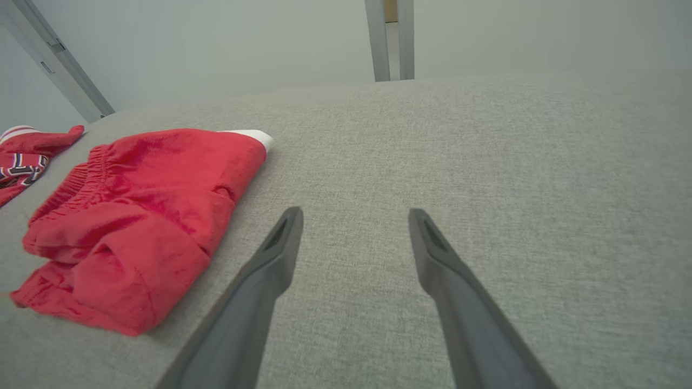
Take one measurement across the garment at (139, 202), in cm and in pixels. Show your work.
Physical span ≈ 14.7 cm
Edges: (76, 321), (179, 129)
Span in the image = √((179 - 76)² + (321 - 129)²) = 218 px
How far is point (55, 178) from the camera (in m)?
0.32
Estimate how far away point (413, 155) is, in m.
0.21
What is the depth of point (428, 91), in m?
0.30
